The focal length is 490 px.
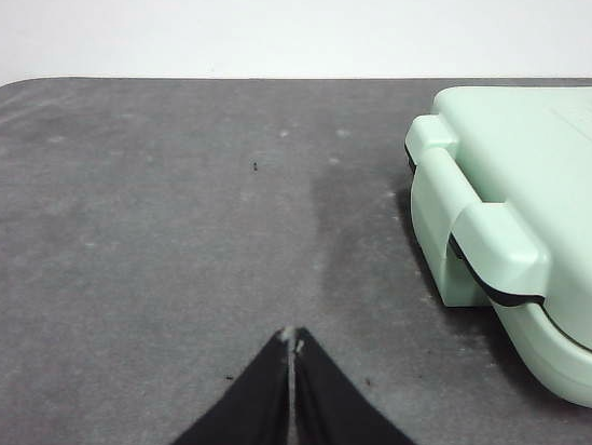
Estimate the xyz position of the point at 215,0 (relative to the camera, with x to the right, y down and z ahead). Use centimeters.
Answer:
(-10.4, -28.6, 63.6)

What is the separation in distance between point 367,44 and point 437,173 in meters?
0.432

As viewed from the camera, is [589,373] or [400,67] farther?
[400,67]

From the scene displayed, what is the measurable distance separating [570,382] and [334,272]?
15.3cm

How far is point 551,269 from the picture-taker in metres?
0.211

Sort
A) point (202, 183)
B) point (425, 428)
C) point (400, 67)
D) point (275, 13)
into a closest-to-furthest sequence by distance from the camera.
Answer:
point (425, 428) < point (202, 183) < point (275, 13) < point (400, 67)

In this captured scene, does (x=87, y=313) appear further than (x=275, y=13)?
No

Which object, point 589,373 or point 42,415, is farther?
point 42,415

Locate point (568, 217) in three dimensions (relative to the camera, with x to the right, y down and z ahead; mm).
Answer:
(124, -2, 224)

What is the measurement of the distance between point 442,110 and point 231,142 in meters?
0.225

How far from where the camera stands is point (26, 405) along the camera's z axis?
0.783 feet

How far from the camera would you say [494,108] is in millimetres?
343

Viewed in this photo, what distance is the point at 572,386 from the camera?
0.692ft

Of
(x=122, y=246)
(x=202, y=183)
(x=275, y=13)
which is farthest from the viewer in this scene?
(x=275, y=13)

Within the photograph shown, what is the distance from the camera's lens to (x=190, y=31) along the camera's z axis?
65.5cm

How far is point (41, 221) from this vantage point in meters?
0.375

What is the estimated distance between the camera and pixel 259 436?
7.8cm

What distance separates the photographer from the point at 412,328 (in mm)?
286

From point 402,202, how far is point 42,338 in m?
0.277

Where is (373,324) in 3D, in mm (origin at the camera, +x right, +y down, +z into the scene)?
(46, 60, 288)

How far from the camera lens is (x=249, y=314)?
294mm

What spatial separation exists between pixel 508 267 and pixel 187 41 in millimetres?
567

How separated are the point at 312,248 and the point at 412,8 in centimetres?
44.9
